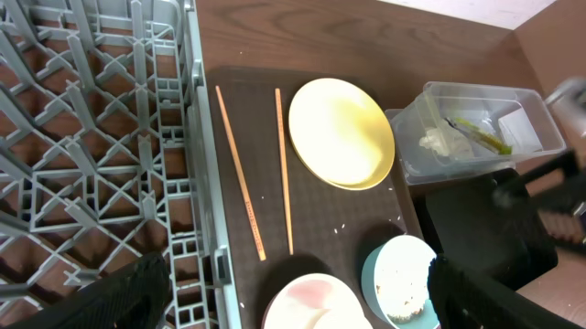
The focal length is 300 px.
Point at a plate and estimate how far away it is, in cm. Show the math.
Position in the image: (342, 140)
Opposite edges: (298, 91), (384, 177)
Apparent size = sqrt((384 - 298)^2 + (177 - 91)^2) = 122 px
Real size ≈ 18.6 cm
Depth = focal length * real size / apparent size = 300 * 18.6 / 122 = 45.7 cm
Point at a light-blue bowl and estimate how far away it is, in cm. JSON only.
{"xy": [407, 245], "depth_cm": 42.5}
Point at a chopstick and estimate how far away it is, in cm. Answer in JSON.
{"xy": [221, 100], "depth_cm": 40.3}
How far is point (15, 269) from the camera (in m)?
0.26
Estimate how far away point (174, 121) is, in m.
0.36
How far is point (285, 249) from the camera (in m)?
0.37
